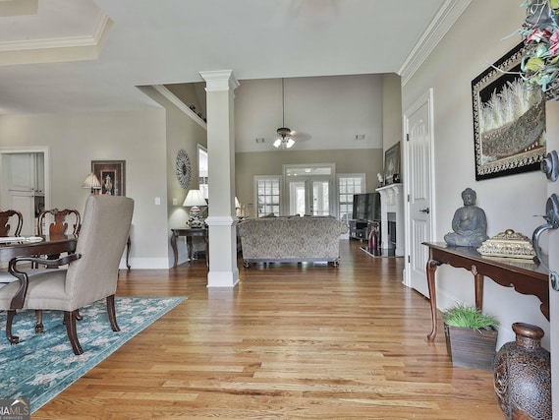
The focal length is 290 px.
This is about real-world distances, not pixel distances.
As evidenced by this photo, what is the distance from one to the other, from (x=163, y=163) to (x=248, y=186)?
4.08 m

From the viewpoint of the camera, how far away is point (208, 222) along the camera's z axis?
3.56 m

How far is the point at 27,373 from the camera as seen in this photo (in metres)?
1.68

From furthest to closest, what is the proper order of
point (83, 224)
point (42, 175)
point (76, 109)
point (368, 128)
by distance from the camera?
point (368, 128)
point (42, 175)
point (76, 109)
point (83, 224)

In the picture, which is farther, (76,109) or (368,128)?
(368,128)

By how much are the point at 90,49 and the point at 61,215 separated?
72.2 inches

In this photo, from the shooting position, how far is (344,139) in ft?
26.9

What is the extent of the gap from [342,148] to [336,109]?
117 cm

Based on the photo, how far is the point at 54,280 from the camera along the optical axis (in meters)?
1.89

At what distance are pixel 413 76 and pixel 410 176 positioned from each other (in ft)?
3.72

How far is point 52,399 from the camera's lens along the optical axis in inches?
56.8

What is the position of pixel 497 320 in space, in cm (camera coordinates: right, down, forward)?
(141, 71, 185)

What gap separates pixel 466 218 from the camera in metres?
1.87

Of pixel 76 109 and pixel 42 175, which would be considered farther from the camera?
pixel 42 175

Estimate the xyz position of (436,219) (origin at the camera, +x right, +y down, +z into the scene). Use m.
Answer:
(1.46, 0.09, 2.66)

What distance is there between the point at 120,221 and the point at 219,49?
6.64ft

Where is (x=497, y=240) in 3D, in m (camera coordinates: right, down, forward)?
(1.12, 0.16, 1.47)

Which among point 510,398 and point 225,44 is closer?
point 510,398

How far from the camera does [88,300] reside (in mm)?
1966

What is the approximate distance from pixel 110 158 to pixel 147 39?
262cm

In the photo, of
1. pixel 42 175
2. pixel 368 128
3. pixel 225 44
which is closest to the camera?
pixel 225 44

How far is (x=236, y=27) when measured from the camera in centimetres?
260

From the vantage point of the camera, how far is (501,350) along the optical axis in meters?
1.29
